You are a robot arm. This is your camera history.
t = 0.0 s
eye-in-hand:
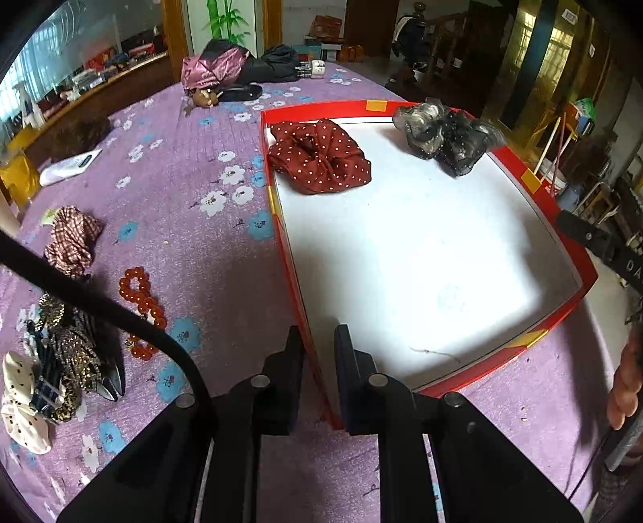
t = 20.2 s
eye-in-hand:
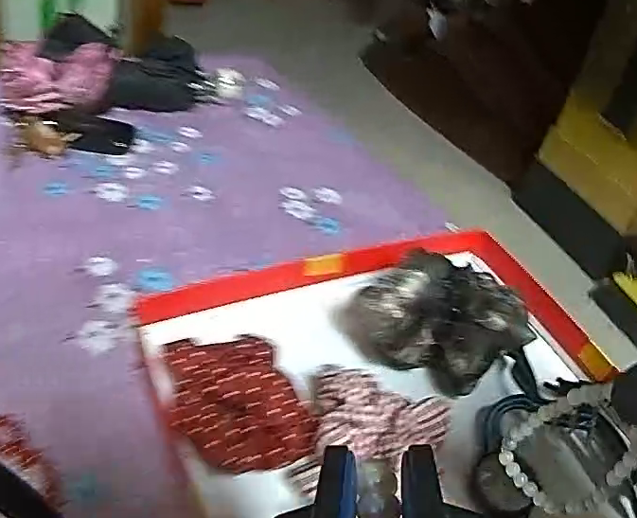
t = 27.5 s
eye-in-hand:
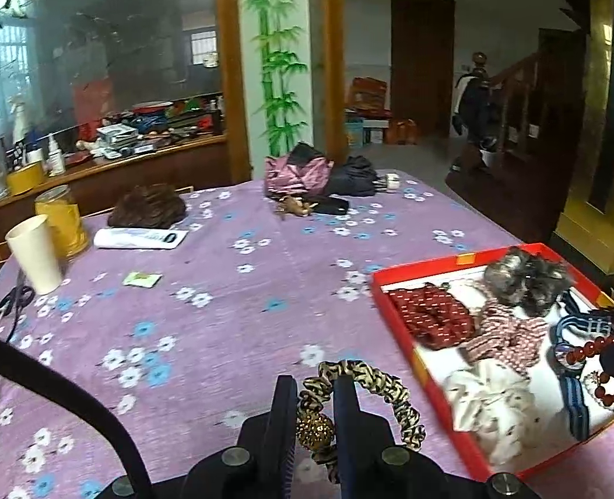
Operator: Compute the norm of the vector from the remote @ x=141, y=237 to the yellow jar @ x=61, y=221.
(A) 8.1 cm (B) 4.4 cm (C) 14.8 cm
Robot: C
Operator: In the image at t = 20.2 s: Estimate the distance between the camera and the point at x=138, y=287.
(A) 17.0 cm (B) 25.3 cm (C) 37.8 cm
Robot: C
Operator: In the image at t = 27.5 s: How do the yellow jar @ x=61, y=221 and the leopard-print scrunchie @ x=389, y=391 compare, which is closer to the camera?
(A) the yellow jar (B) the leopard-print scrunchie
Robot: B
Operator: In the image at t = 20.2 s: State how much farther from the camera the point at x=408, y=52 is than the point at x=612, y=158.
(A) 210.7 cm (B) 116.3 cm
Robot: B
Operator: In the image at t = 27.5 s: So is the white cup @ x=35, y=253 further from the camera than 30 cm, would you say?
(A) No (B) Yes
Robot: B
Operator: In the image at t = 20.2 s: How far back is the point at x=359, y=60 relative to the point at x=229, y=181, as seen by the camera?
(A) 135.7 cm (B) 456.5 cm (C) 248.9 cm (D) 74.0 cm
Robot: C
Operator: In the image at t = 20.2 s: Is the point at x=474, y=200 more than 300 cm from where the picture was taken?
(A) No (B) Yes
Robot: A
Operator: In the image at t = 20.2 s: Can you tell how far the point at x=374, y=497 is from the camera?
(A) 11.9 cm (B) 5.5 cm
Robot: A
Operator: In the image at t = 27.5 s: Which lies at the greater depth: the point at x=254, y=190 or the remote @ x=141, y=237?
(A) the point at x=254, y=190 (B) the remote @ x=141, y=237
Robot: A
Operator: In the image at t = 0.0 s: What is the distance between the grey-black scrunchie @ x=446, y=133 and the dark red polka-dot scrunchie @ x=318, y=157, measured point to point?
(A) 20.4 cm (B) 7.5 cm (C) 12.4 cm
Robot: C
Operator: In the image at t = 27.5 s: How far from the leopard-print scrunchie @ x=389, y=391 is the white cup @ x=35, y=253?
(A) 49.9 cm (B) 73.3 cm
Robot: A
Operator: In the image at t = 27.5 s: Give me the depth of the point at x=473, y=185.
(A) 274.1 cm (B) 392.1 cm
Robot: A
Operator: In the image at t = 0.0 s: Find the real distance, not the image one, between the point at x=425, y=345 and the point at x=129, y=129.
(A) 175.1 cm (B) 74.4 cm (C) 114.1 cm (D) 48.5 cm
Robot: D
